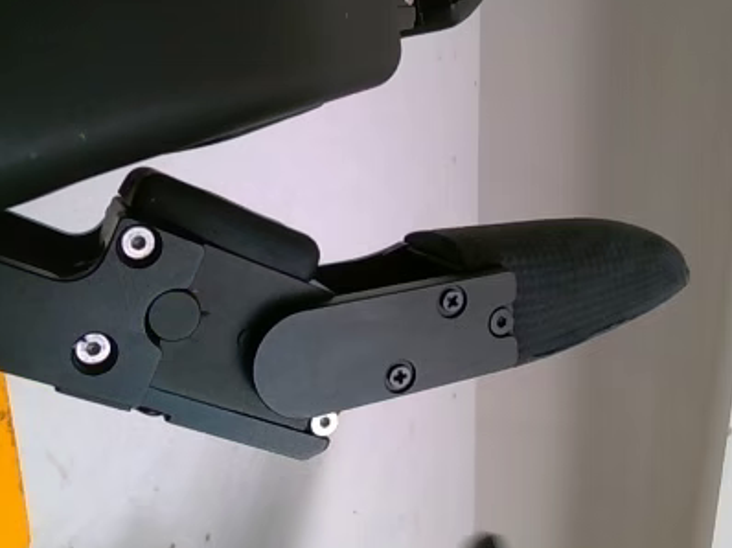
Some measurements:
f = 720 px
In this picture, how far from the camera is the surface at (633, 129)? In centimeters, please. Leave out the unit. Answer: 46.1
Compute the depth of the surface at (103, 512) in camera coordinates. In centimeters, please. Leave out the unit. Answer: 21.7
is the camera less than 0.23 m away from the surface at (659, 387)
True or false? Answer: false
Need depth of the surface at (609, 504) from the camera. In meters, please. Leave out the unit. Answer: 0.564
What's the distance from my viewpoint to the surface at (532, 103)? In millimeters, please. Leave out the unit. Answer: 485
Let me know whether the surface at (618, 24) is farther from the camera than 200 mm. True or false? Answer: true
